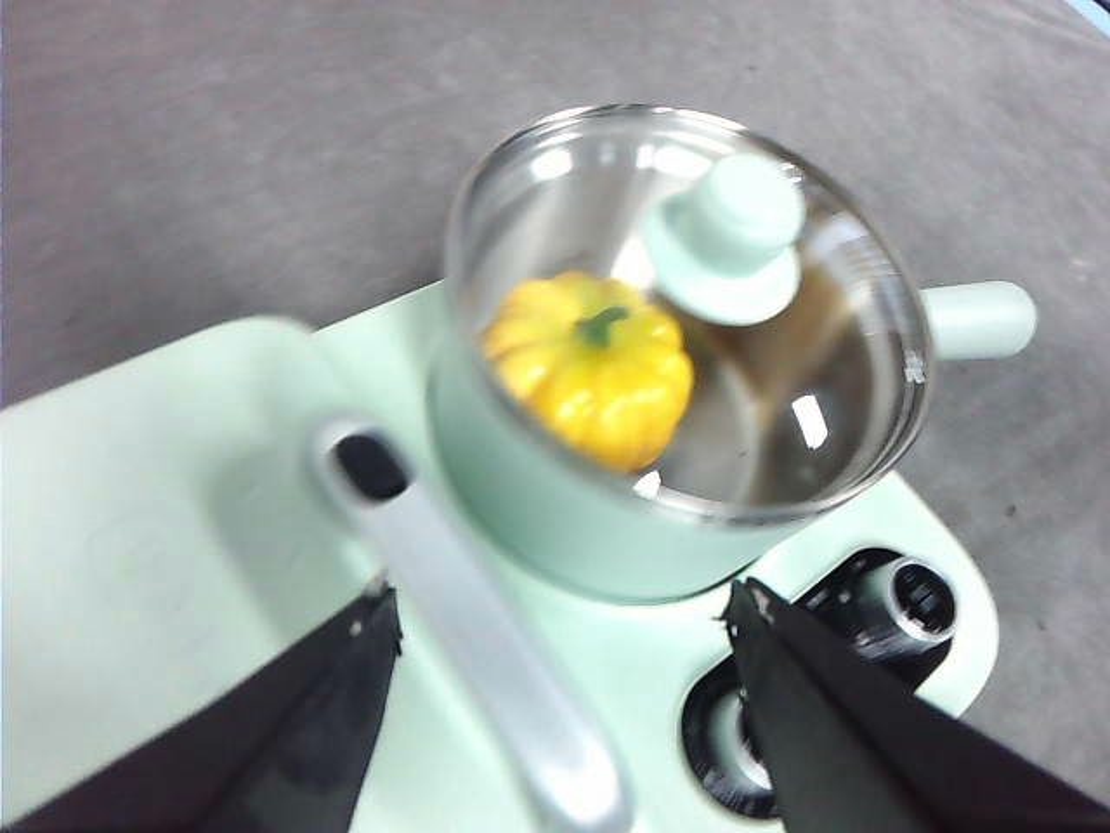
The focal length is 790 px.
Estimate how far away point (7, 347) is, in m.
0.335
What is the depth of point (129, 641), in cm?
21.5
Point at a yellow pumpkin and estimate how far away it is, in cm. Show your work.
Location: (590, 372)
Edge pixels: (506, 294), (677, 425)
Size in pixels = sqrt((677 - 506)^2 + (425 - 294)^2) = 215 px
Real size: about 7.8 cm
Distance = focal length * real size / size in pixels = 790 * 7.8 / 215 = 28.7 cm
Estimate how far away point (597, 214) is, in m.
0.269
